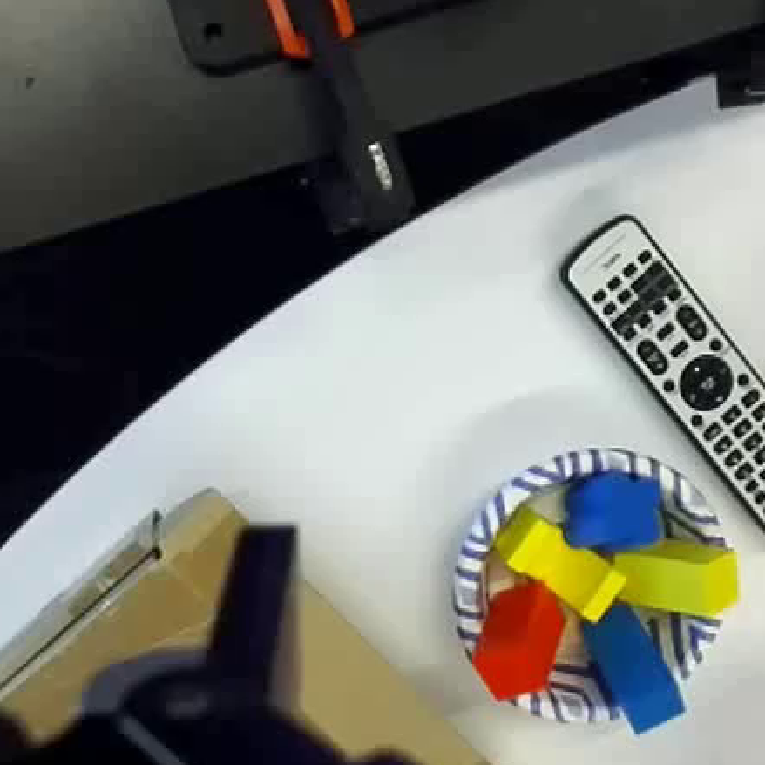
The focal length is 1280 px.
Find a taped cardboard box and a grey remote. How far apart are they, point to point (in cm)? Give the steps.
Taped cardboard box: at (136, 612), depth ≈ 61.5 cm
Grey remote: at (624, 281), depth ≈ 66.4 cm
Offset across the image ≈ 29.4 cm
Depth offset = 66.4 - 61.5 = 4.9 cm
Total distance = √(offset across the image² + depth offset²) = √(29.4² + 4.9²) = 29.8 cm
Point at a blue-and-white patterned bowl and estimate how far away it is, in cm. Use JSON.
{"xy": [577, 703], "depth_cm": 69.3}
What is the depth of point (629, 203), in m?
0.677
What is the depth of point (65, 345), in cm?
141.1
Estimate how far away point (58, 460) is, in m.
1.430
